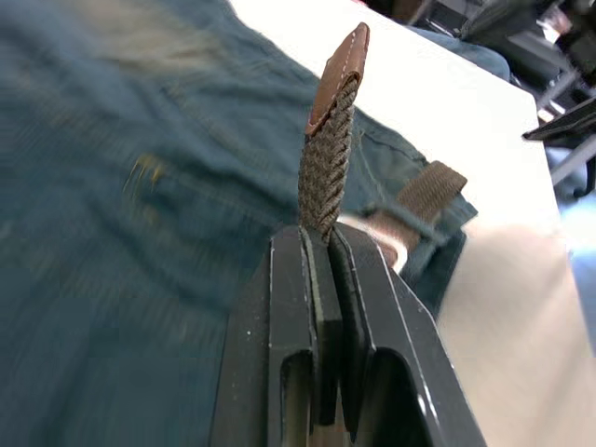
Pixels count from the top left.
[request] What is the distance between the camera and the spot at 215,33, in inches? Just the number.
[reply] 14.8
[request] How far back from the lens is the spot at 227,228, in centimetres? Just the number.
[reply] 22.5
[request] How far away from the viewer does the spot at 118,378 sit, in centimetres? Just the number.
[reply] 16.2
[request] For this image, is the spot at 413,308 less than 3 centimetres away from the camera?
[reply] No.
